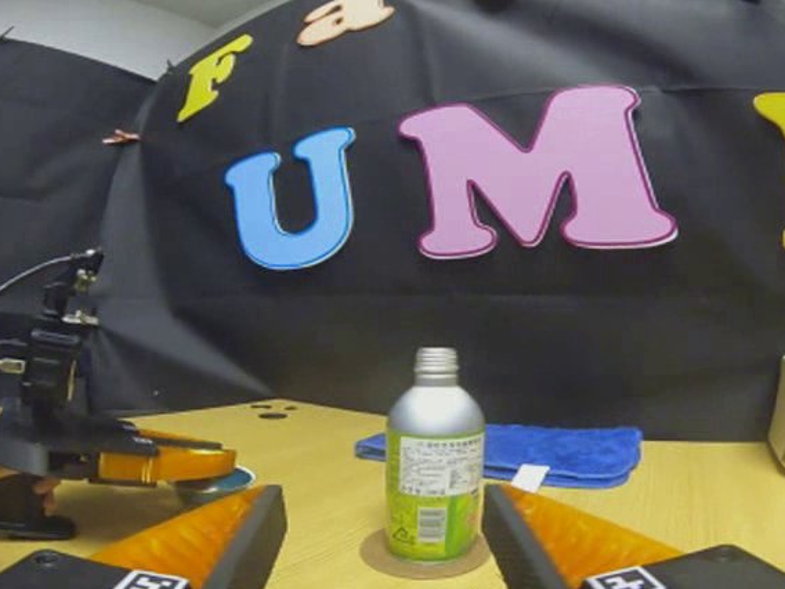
<question>Suppose the bottle at <434, 472> and the teal cup trade spots. Would the bottle at <434, 472> then be the one farther right in the image?</question>
<answer>no</answer>
<question>If a vertical crop line were drawn between the bottle at <434, 472> and the teal cup, which side, right or left, should you keep to retain the bottle at <434, 472>?</question>
<answer>right</answer>
